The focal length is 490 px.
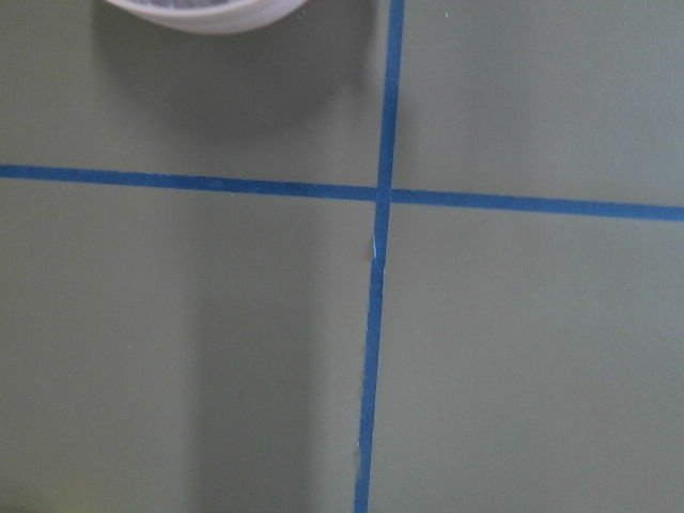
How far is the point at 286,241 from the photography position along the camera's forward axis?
0.364m

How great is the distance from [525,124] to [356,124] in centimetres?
12.1

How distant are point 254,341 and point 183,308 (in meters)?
0.059

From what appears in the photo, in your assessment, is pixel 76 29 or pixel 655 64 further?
pixel 76 29

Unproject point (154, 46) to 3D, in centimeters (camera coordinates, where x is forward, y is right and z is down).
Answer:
(36.6, -14.0, -15.5)

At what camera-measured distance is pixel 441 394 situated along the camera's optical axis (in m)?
0.360

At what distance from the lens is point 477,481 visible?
1.178 feet

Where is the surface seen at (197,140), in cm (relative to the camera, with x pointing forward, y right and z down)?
(36.6, -10.8, -8.5)

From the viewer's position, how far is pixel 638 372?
352mm

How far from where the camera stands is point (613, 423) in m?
0.354

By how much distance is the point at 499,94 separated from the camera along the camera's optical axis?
13.91 inches

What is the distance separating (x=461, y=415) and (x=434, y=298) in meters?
0.087

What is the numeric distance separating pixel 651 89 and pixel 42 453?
52.4 centimetres

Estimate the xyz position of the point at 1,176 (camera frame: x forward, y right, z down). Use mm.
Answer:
(374, -260, -59)

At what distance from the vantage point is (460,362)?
358 millimetres

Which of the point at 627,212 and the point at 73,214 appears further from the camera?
the point at 73,214

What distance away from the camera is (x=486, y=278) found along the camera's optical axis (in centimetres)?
35.6

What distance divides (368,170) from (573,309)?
0.178 m

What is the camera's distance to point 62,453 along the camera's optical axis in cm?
37.6

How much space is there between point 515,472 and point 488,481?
0.066 ft
